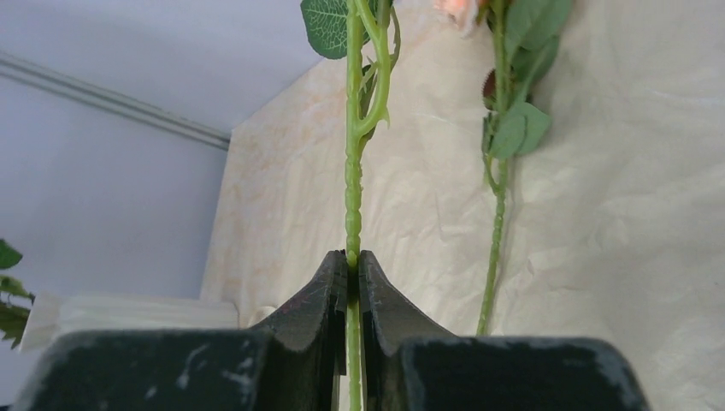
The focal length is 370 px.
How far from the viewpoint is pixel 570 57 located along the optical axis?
242 mm

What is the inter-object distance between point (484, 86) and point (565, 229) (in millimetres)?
123

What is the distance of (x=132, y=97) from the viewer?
0.708m

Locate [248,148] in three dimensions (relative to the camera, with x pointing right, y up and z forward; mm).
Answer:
(-215, 111, 694)

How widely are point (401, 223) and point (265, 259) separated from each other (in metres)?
0.270

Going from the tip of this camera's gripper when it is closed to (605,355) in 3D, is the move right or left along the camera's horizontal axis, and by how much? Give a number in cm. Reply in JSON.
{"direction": "right", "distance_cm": 2.5}

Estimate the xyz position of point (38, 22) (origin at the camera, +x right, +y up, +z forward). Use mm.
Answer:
(-469, 267, 528)

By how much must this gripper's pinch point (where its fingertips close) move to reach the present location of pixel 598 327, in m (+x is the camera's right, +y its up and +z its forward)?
(0.128, -0.042, 0.043)

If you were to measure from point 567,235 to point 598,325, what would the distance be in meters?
0.052

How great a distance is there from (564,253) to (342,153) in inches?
10.77

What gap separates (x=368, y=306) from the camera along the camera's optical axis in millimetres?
91

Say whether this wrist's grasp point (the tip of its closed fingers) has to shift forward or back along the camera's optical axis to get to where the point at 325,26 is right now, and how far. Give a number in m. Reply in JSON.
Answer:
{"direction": "back", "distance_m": 0.022}

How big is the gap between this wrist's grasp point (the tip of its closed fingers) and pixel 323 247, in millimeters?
271

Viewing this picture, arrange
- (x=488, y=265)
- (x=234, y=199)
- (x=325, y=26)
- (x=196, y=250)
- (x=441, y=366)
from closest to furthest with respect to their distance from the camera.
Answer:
(x=441, y=366) < (x=325, y=26) < (x=488, y=265) < (x=234, y=199) < (x=196, y=250)

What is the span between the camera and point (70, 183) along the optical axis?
658mm

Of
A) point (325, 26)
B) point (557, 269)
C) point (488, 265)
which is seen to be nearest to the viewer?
point (325, 26)

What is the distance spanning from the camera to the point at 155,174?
0.751 m

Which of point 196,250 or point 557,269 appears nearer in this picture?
point 557,269

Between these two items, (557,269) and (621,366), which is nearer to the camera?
(621,366)

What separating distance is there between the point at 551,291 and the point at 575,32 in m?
0.170

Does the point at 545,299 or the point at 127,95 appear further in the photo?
the point at 127,95

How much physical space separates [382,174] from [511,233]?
5.96 inches

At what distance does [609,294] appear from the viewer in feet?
0.633

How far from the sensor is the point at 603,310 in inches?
7.59

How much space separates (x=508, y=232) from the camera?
0.808ft

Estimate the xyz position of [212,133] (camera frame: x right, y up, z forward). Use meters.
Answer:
(-0.329, 0.163, 0.806)

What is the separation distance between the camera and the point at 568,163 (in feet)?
0.745
